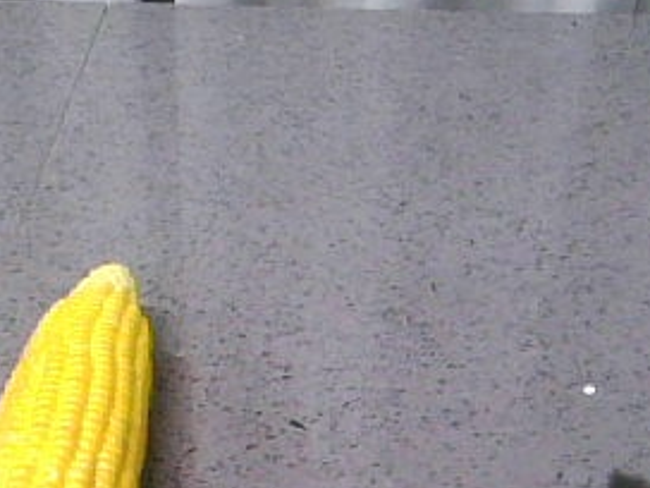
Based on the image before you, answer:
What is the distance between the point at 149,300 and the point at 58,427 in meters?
0.133

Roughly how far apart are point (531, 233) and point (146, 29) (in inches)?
10.87

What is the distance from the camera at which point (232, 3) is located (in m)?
0.733

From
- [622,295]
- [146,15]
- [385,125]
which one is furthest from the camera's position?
[146,15]

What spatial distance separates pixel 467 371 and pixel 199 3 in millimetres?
370

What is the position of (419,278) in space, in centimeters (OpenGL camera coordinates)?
(3.8, -1.4, -48.2)

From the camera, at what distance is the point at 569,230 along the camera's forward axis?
51.4 cm

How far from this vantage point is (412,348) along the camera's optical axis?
0.443 m

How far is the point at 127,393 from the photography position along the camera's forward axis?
362mm

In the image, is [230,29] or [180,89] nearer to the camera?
[180,89]

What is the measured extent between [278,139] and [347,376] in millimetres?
179

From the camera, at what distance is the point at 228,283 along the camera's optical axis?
18.66 inches

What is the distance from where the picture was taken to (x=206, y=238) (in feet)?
1.645

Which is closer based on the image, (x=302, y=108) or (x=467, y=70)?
(x=302, y=108)

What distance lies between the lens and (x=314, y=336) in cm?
44.8

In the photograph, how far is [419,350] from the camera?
0.444 metres

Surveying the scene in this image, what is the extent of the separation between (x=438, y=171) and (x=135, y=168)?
142 millimetres

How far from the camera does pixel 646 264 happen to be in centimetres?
49.5

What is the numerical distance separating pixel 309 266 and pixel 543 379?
109mm

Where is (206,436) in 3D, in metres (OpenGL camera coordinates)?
(-0.041, -0.066, -0.400)

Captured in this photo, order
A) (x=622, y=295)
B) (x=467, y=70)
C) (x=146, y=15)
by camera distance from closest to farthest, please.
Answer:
(x=622, y=295) < (x=467, y=70) < (x=146, y=15)

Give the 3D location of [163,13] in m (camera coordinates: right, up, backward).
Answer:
(-0.095, 0.135, -0.694)
